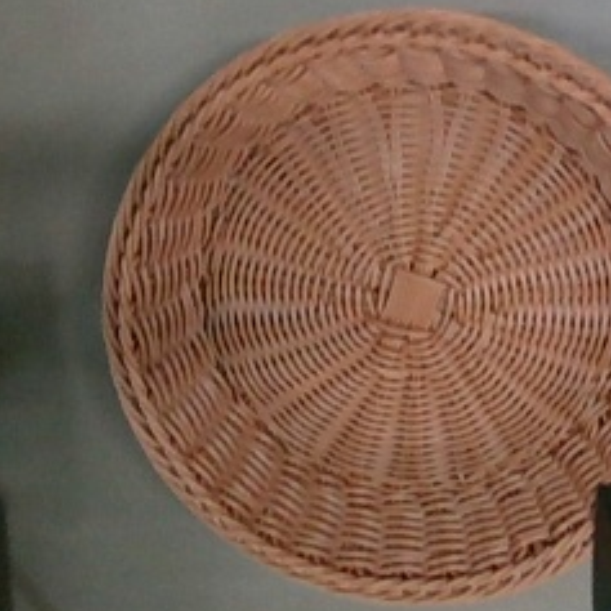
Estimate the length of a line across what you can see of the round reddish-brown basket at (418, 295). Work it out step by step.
True size ≈ 29.1 cm
Edges: (413, 11), (413, 599)
Size in the image = 599 − 11 = 588 px
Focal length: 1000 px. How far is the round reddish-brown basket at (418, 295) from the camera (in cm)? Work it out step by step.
Depth = focal length × true size ÷ size in the image = 1000 × 29.1 ÷ 588 = 49.5 cm
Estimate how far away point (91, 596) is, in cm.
56.6
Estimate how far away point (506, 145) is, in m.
0.493
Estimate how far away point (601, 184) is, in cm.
49.1
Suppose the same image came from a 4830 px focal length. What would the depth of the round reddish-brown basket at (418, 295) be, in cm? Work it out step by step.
Depth = focal length × true size ÷ size in the image = 4830 × 29.1 ÷ 588 = 239.0 cm
